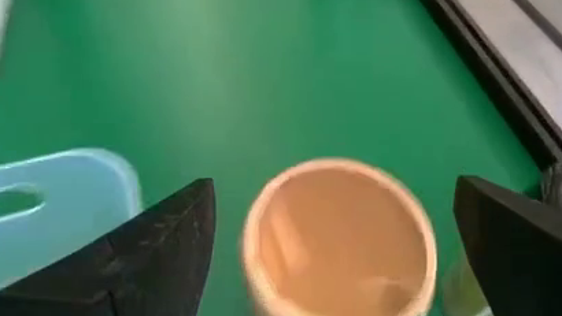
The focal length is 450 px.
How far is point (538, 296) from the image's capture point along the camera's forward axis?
3.04 inches

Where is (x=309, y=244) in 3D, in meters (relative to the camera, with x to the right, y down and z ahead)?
(0.009, 0.028, 0.145)

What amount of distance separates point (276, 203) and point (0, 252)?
0.152 m

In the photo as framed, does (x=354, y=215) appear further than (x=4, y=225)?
No

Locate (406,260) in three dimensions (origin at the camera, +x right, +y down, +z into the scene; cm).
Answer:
(3.9, 3.2, 14.0)

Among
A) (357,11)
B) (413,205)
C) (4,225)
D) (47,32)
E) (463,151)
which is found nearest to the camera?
(413,205)

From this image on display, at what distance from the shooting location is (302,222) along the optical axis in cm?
14.8

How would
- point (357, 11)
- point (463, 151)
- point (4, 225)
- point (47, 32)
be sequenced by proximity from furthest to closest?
1. point (357, 11)
2. point (47, 32)
3. point (463, 151)
4. point (4, 225)

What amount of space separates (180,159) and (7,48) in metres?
0.173

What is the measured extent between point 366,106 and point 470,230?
0.229 meters

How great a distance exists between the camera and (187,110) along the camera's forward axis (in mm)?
310

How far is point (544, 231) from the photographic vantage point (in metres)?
0.074

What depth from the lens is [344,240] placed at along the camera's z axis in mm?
146

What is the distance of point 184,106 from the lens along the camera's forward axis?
312mm

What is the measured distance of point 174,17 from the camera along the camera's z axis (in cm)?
36.7

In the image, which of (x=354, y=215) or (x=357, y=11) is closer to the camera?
(x=354, y=215)

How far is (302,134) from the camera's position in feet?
0.996

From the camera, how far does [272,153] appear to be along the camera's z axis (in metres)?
0.293

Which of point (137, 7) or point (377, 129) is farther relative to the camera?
point (137, 7)

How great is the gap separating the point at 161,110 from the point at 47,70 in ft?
0.311

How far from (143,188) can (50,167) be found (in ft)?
0.296

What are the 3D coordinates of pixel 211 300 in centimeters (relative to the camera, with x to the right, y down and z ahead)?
(-3.6, 7.4, 23.9)

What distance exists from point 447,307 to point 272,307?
0.468ft
